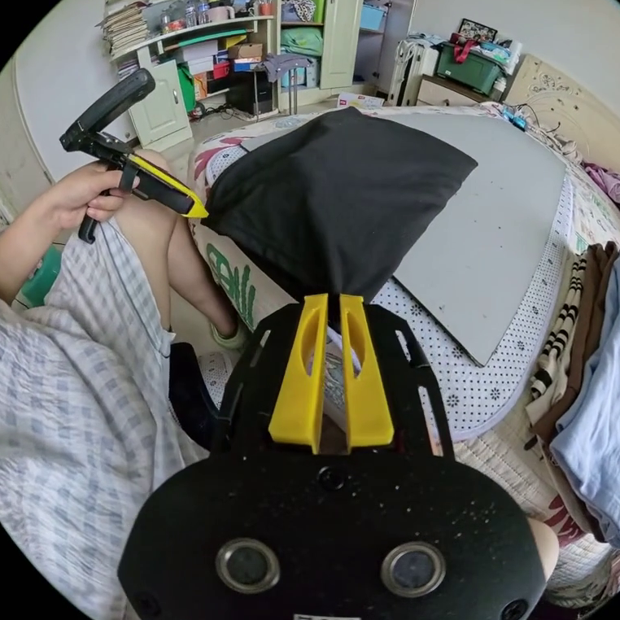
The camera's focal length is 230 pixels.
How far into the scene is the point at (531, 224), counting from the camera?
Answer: 0.297m
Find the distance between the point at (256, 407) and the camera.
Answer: 0.069m
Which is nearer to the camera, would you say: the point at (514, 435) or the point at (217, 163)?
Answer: The point at (514, 435)
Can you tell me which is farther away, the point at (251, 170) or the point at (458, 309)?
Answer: The point at (251, 170)
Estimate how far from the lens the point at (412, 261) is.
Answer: 0.245m
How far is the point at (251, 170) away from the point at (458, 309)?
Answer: 0.344m
